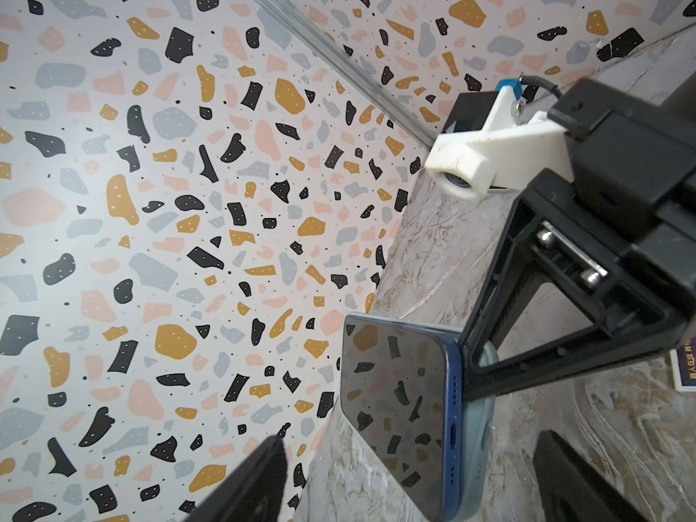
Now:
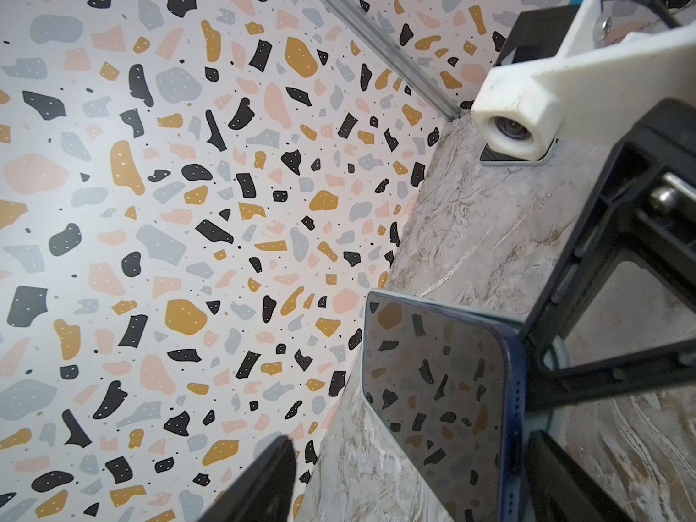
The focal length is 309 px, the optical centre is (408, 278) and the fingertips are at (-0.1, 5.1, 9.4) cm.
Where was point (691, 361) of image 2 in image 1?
[565, 352]
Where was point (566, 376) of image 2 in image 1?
[490, 371]
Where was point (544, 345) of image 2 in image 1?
[476, 348]
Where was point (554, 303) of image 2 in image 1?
[482, 315]
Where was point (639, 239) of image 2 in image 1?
[541, 266]
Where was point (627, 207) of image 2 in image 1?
[524, 244]
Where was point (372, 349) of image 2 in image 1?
[348, 371]
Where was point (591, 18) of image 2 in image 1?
[507, 102]
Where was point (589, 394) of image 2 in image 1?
[506, 384]
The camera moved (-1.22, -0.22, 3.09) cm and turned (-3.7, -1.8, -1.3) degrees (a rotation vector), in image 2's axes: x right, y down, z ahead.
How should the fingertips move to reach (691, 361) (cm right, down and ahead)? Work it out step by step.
In image 1: (565, 352)
Lens distortion: small
Corrected for the turn = (565, 352) rotated by (3.7, 1.8, 1.3) degrees = (574, 336)
Parallax in x = 574 - 691 = -117 px
Pixels from centre = 574 - 408 = 166 px
Depth = (focal length * move right - pixels from centre * move ahead) / parallax = (309 * (-1.22) - 166 * 3.09) / (-117) = (-376.98 - 512.94) / (-117) = -889.92 / (-117) = 7.6 cm
Right of the camera = (x - centre x) * depth / focal length = (691 - 408) * 7.6 / 309 = 7.0 cm
Down from the camera = (y - centre y) * depth / focal length = (361 - 278) * 7.6 / 309 = 2.0 cm
Offset = (right, down, depth) - fingertips = (7.0, 2.0, 7.6) - (-0.1, 5.1, 9.4) = (7.1, -3.1, -1.8) cm
Would the fingertips close on that exact spot? no
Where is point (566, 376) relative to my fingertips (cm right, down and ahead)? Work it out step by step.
In image 1: (490, 371)
Lens distortion: small
Corrected for the turn = (490, 371) rotated by (3.7, 1.8, 1.3) degrees = (497, 352)
Parallax in x = 497 - 566 = -69 px
Pixels from centre = 497 - 408 = 89 px
Depth = (focal length * move right - pixels from centre * move ahead) / parallax = (309 * (-1.22) - 89 * 3.09) / (-69) = (-376.98 - 275.01) / (-69) = -651.99 / (-69) = 9.4 cm
Right of the camera: about 4.8 cm
Down from the camera: about 2.8 cm
Offset = (right, down, depth) - fingertips = (4.8, 2.8, 9.4) - (-0.1, 5.1, 9.4) = (4.9, -2.3, 0.0) cm
Would the fingertips close on that exact spot? no
